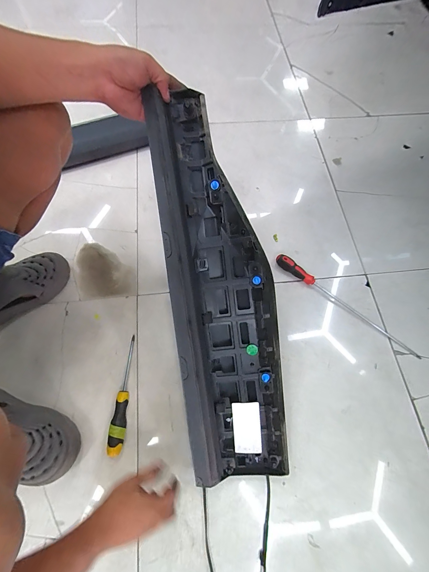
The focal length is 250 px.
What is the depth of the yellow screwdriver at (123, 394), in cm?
52.7
